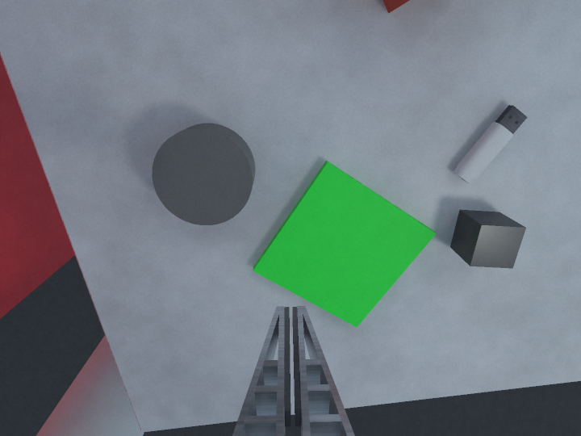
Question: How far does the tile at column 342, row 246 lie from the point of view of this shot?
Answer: Approx. 9.2 inches.

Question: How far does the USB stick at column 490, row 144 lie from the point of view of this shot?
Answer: Approx. 8.3 inches.

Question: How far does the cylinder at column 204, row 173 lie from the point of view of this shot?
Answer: Approx. 7.6 inches.

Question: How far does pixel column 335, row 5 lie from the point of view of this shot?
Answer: Approx. 7.5 inches.

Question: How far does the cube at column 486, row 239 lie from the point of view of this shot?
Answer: Approx. 8.3 inches.

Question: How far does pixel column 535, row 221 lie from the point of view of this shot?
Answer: Approx. 9.4 inches.

